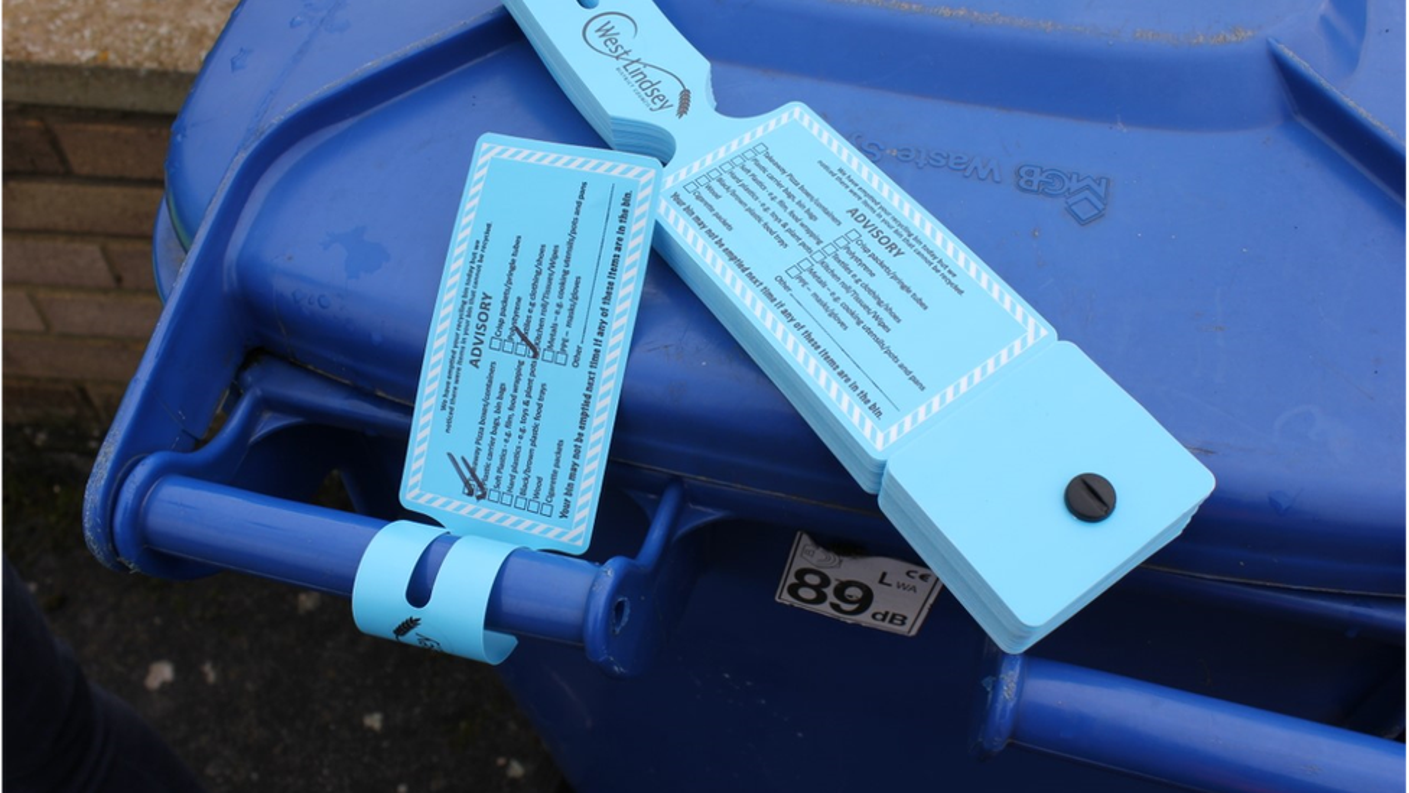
The spot at 832,226 lies at roughly 563 mm from the camera.
Along the camera's viewing axis, the white sticker is 603 mm out.
Measured point to point, the spot at 272,42 and the bin handle located at 332,545 are 228 mm apart.
